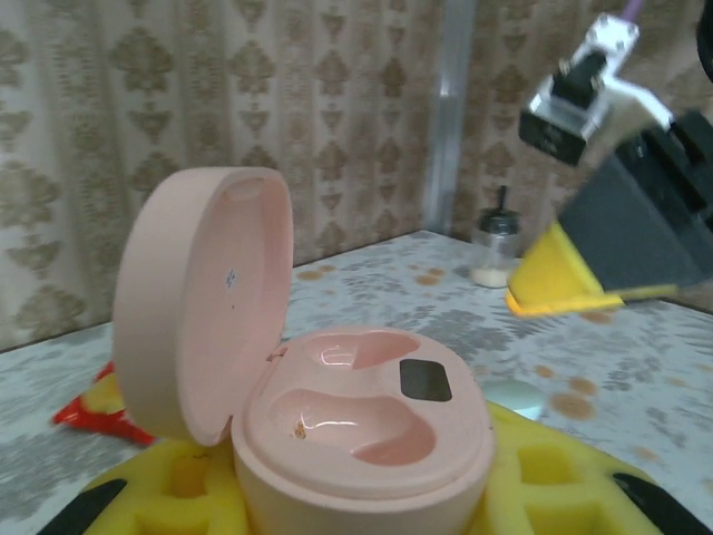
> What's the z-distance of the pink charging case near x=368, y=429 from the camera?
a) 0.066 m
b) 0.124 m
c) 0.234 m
a
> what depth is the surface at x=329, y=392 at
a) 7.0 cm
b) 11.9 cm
a
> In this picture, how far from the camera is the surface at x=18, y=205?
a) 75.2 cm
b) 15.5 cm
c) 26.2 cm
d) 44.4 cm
d
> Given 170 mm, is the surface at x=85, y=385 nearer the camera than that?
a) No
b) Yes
a
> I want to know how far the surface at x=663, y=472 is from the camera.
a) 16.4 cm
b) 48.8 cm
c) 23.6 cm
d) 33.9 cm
d
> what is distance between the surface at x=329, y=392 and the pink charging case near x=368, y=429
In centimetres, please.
0.9 cm
